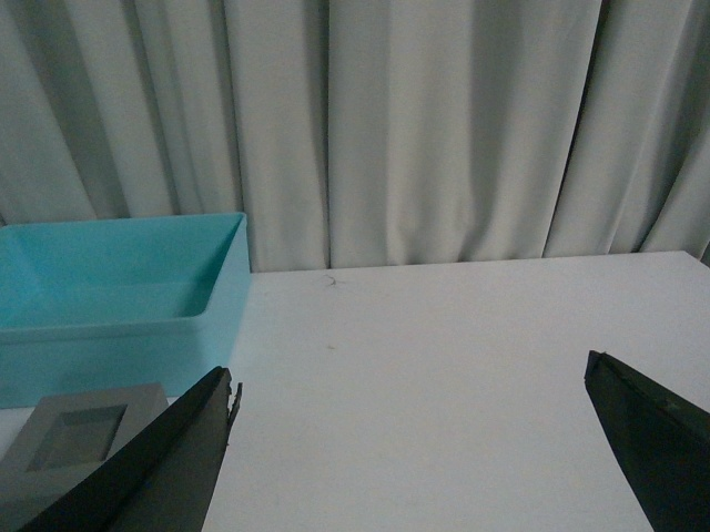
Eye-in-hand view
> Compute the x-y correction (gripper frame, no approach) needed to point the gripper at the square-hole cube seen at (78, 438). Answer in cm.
left: 21.8 centimeters and down: 20.6 centimeters
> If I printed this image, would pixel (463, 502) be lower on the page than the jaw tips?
yes
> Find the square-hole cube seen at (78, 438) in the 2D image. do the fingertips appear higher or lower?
higher
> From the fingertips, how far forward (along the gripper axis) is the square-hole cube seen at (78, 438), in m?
0.146 meters
